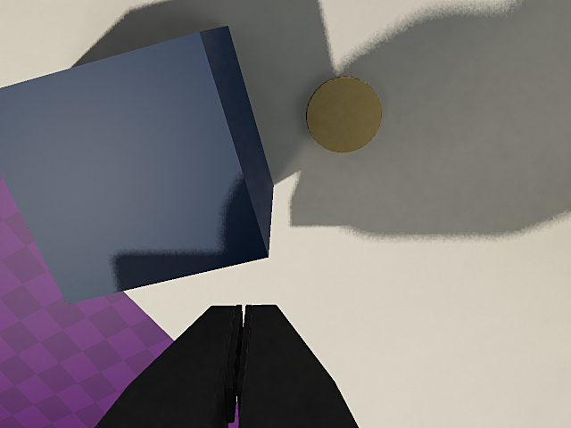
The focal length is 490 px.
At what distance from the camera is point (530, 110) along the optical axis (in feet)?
0.499

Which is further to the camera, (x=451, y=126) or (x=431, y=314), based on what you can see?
(x=431, y=314)

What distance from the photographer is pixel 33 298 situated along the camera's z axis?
179 millimetres

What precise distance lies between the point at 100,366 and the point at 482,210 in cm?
15.5

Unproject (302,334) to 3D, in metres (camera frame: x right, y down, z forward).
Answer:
(0.006, 0.046, 0.185)

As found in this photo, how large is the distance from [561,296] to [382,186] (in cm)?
8.1

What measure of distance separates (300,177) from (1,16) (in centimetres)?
10.1

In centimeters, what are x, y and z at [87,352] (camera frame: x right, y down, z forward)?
(-7.7, 5.4, 18.9)

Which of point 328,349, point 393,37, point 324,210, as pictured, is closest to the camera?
point 393,37

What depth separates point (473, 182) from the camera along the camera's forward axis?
16.1cm

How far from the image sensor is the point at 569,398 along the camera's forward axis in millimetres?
196

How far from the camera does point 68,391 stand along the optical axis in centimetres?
19.6

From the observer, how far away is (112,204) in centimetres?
10.9

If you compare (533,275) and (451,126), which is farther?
(533,275)

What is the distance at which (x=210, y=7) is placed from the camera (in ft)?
0.462

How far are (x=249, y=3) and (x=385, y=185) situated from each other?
0.071 meters

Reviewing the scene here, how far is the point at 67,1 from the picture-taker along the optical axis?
0.140 m
